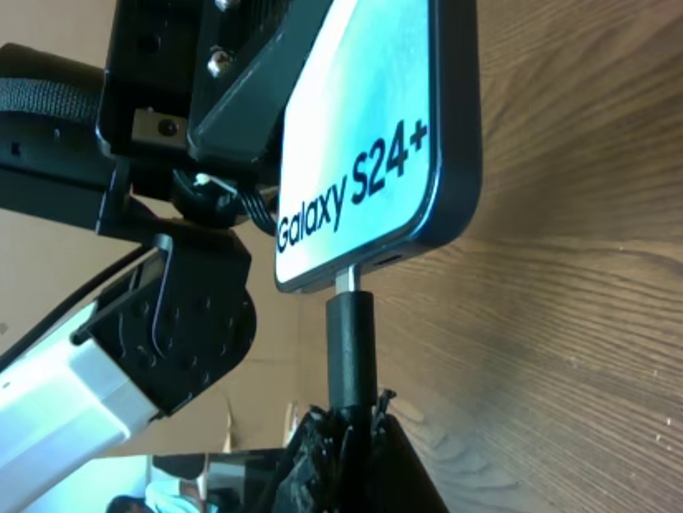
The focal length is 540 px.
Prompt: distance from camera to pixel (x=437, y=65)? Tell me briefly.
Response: Maybe 73 mm.

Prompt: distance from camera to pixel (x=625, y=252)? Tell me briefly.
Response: Maybe 278 mm.

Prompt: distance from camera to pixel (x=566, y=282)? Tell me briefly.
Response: Maybe 320 mm.

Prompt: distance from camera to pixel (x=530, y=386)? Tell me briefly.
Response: Maybe 348 mm.

